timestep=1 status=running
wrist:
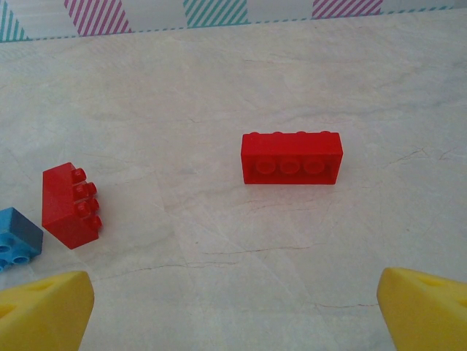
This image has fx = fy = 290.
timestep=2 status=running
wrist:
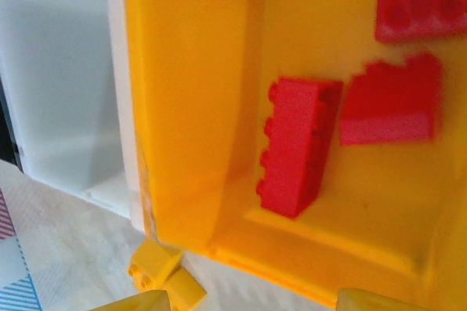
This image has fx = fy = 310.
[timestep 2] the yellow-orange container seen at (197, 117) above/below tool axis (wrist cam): Up 4 centimetres
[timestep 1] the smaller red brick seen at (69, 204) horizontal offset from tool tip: Left 10 centimetres
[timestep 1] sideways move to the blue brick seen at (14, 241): Left 13 centimetres
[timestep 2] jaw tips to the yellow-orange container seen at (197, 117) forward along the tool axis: 6 centimetres
